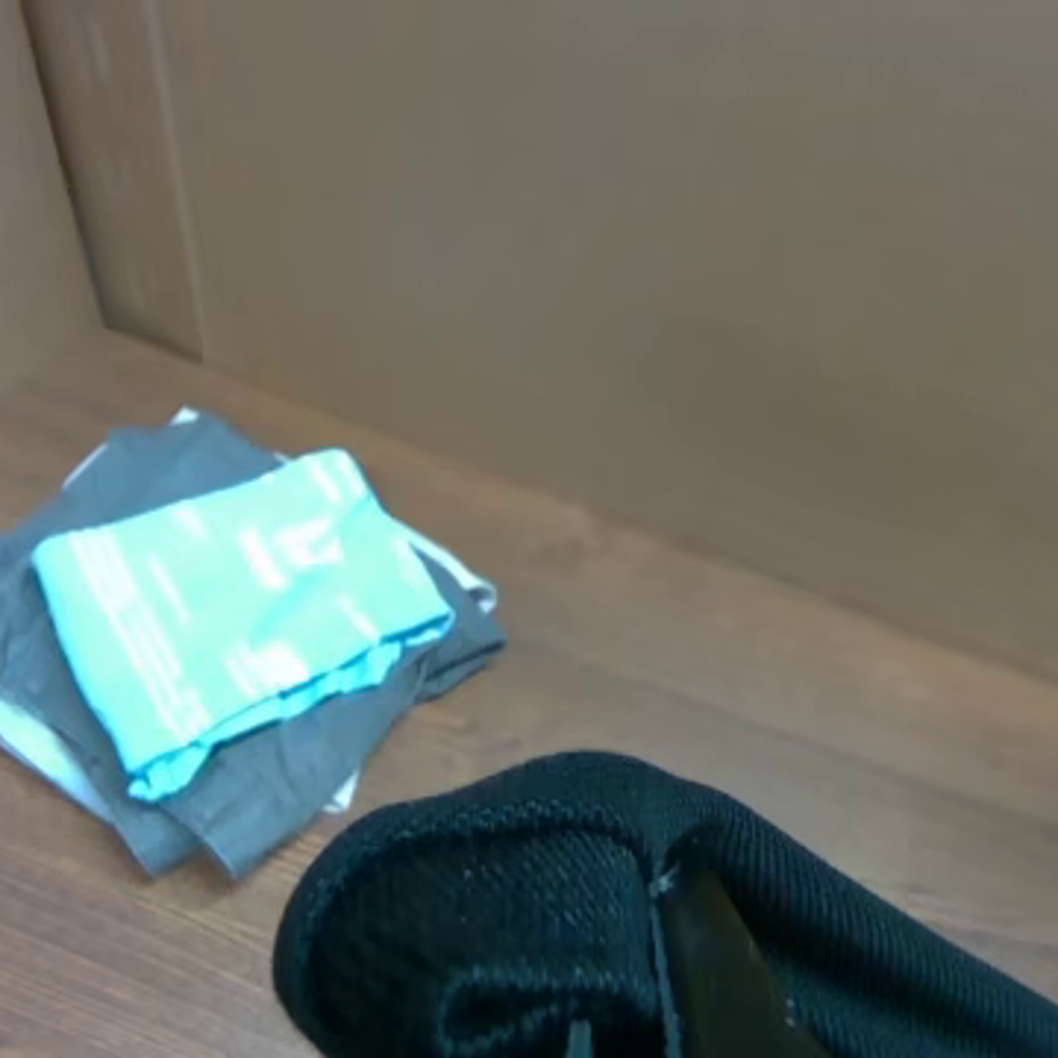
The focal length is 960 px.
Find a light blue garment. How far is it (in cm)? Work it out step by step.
Location: (245, 603)
Edge pixels: (77, 682), (397, 526)
Apparent size = sqrt((397 - 77)**2 + (682 - 526)**2) = 356 px
Physical size ~ 22.7 cm
Depth = focal length * physical size / apparent size = 960 * 22.7 / 356 = 61.2 cm
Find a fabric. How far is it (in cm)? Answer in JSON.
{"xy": [465, 941], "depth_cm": 8.3}
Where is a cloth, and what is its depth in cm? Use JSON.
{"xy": [1, 665], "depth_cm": 58.1}
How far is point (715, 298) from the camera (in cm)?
68.9
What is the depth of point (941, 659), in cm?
87.6
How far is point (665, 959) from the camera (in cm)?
6.6
